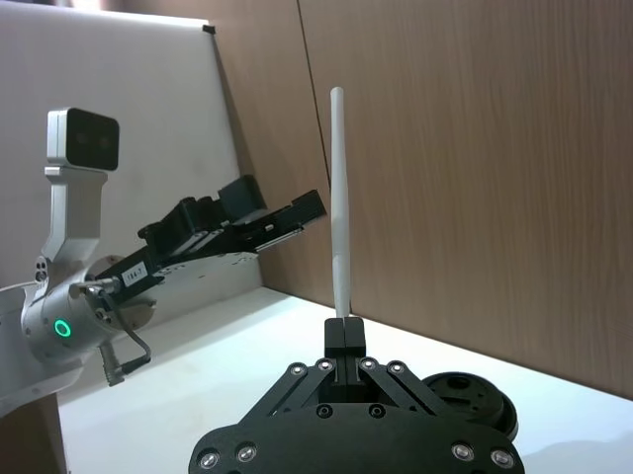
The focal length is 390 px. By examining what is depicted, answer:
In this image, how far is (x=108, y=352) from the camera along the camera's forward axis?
0.913ft

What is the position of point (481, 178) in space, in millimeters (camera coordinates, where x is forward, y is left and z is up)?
(490, -206, 74)

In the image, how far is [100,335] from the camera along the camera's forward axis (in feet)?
0.857

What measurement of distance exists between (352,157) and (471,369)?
0.379 metres

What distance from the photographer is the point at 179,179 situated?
0.905m

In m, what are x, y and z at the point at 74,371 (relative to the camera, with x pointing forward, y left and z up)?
(0.318, 0.202, -0.112)

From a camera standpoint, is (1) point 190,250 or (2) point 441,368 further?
(2) point 441,368

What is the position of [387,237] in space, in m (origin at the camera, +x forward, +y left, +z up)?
(0.654, -0.115, -0.001)

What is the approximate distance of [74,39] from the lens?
752 millimetres

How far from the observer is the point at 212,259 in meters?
0.231

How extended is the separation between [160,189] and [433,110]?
0.630 m

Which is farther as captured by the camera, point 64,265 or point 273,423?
point 64,265

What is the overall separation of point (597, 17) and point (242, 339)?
705mm

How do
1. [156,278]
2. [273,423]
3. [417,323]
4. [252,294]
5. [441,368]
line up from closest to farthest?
[273,423], [156,278], [441,368], [417,323], [252,294]

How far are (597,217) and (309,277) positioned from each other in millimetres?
591

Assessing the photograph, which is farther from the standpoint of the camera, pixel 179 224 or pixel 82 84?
pixel 82 84

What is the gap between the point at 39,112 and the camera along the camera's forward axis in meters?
0.724

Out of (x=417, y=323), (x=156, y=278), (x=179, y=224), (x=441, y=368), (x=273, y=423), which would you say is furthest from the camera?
(x=417, y=323)

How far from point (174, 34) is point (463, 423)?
3.247ft

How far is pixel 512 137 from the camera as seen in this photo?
1.461 feet

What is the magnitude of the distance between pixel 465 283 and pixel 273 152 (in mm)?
505

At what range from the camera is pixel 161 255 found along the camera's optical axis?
199 mm

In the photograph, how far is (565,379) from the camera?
0.474m
